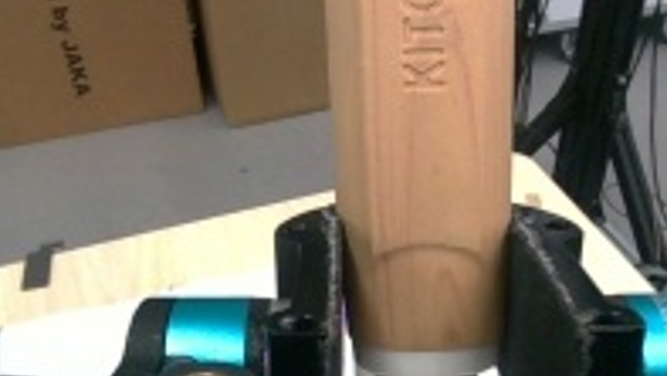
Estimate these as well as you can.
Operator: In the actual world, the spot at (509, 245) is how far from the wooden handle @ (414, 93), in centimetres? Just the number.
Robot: 3
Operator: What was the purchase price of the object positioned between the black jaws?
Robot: The photo cannot show its price.
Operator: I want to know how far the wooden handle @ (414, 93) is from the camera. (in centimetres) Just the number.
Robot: 10
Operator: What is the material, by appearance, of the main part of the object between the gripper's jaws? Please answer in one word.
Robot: Wood
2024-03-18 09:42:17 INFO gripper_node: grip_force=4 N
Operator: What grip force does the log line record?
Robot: 4 N
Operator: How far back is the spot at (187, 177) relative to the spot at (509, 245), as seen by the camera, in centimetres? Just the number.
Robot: 173
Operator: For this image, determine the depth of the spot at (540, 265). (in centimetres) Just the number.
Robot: 9
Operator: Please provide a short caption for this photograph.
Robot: Robot gripper around an engraved wooden object
